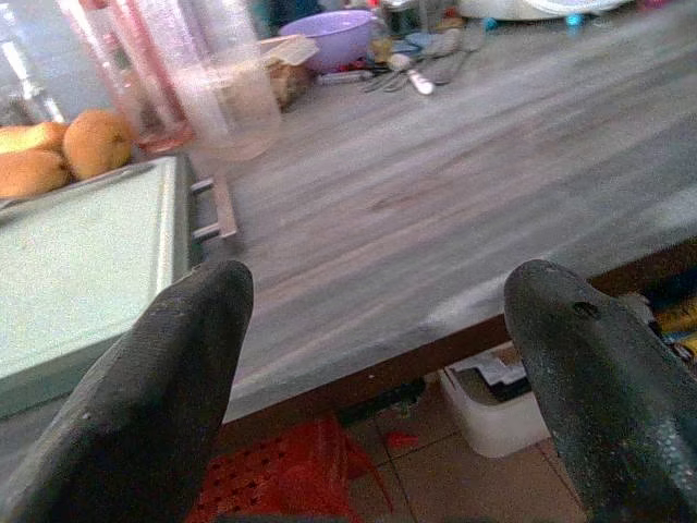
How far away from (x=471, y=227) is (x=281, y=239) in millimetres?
123

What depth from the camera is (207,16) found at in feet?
1.191

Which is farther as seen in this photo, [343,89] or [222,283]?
[343,89]

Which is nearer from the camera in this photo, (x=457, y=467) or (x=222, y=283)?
(x=222, y=283)

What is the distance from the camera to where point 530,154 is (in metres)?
0.313

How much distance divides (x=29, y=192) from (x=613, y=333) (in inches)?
19.79

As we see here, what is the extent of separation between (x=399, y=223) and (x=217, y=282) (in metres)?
0.207

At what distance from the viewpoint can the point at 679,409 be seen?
2.15 inches

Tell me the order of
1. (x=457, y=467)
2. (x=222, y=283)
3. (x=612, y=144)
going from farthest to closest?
(x=457, y=467), (x=612, y=144), (x=222, y=283)

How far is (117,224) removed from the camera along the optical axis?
0.333 meters

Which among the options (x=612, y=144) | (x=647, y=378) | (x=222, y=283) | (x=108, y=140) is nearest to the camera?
(x=647, y=378)

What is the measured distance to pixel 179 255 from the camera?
0.899ft

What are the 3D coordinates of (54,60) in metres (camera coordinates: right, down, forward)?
(-0.380, -0.256, 0.563)

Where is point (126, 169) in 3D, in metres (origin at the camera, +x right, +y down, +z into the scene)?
(-0.210, -0.085, 0.411)

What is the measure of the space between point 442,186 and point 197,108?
0.241 metres

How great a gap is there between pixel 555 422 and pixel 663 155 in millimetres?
276

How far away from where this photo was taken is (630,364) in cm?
6.1

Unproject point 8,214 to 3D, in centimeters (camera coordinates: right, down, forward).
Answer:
(-30.7, -4.1, 39.4)

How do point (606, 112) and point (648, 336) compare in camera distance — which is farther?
point (606, 112)

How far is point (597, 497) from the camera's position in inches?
2.55

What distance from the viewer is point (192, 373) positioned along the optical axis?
0.067 m

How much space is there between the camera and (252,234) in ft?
1.022

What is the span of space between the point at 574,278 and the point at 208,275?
0.237ft
